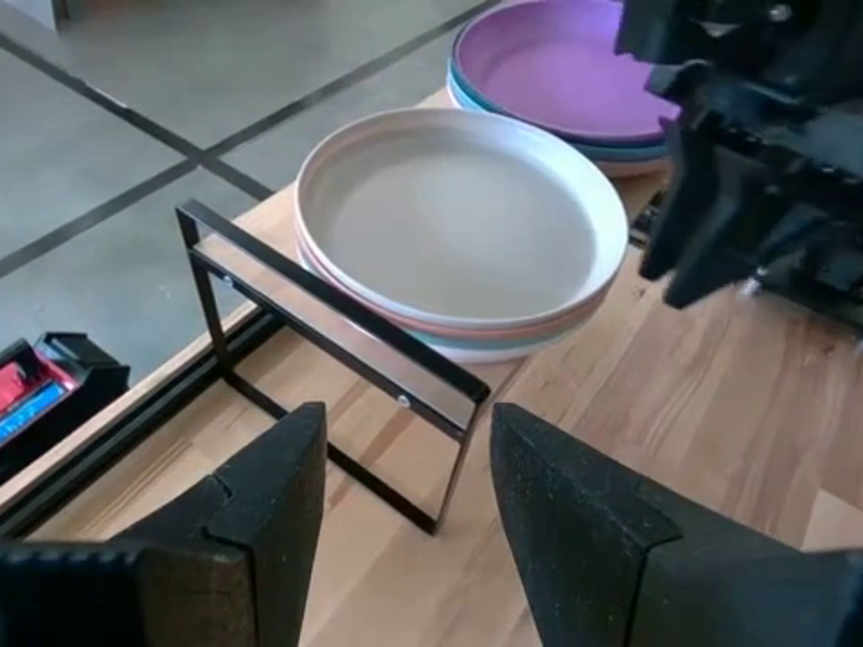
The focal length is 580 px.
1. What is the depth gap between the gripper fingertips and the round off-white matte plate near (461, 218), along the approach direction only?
26.7 centimetres
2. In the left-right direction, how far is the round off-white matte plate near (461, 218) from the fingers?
Right 4.9 centimetres
